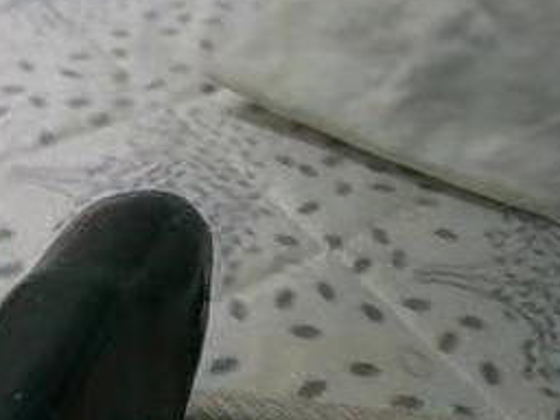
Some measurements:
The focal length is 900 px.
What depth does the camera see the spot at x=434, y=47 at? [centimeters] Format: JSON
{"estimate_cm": 32.2}
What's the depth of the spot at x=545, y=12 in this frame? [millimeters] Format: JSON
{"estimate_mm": 300}
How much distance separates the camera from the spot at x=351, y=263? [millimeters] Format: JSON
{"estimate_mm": 311}
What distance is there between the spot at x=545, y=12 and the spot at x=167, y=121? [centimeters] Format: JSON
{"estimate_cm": 15.6}
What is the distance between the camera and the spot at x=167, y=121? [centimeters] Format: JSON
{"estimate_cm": 37.0}
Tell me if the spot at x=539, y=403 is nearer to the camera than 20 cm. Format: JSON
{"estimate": false}
